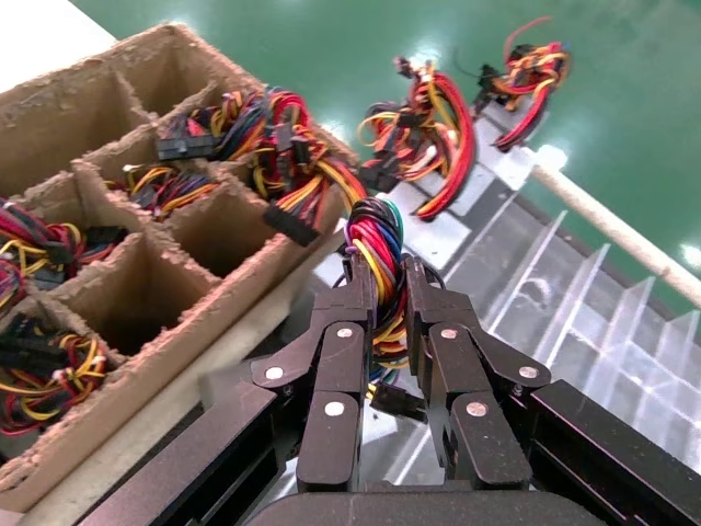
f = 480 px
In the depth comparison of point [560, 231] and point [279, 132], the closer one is point [279, 132].
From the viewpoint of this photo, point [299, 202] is 0.402 m away.
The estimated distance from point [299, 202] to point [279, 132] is 0.059 m.
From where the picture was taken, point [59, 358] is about 0.317 m away.
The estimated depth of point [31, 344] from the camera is 0.320 m.
